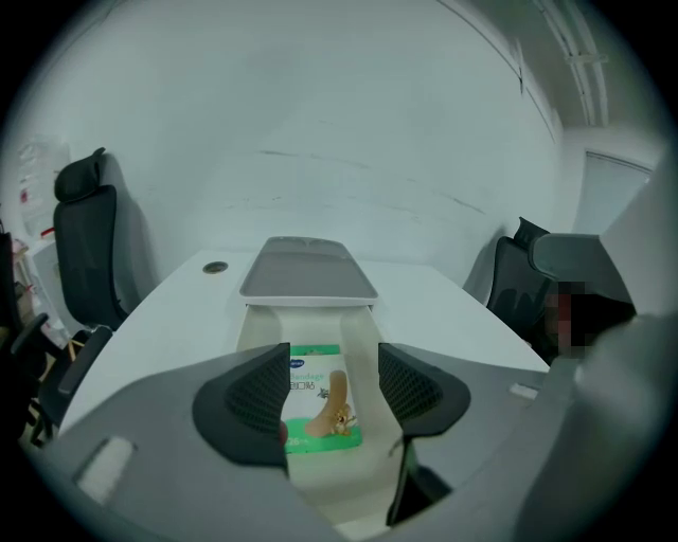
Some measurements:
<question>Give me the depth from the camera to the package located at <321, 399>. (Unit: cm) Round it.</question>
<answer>14 cm.</answer>
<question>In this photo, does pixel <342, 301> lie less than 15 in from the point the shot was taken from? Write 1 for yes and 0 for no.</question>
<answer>1</answer>
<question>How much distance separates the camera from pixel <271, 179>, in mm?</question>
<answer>I'd say 409 mm.</answer>
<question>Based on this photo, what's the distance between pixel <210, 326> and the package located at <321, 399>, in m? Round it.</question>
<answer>Somewhere around 0.22 m.</answer>
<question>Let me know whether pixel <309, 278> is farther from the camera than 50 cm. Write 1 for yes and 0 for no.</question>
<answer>0</answer>
